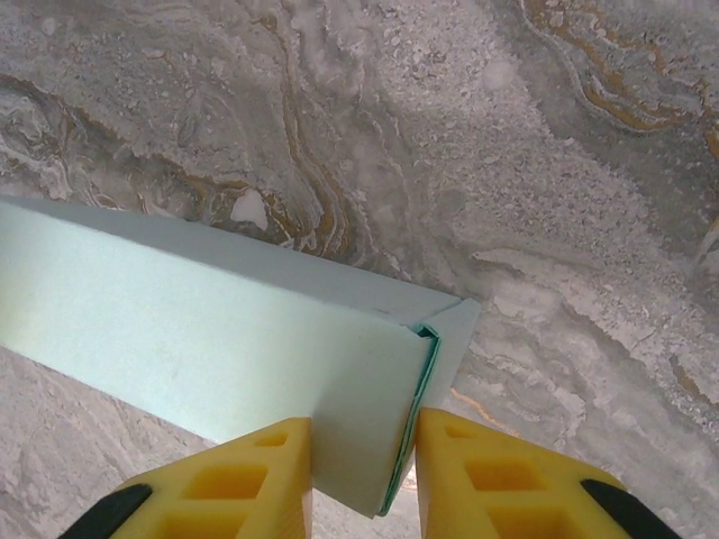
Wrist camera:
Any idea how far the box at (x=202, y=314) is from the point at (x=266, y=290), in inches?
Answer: 0.7 inches
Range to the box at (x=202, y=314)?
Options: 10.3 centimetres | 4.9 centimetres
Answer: 10.3 centimetres
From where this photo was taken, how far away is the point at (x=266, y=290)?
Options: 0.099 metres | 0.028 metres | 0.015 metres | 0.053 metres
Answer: 0.099 metres
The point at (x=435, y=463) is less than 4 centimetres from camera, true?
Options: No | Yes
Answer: No
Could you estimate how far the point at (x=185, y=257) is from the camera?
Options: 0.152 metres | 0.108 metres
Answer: 0.108 metres
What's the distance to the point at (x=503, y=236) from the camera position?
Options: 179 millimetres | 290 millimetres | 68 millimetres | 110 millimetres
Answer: 179 millimetres
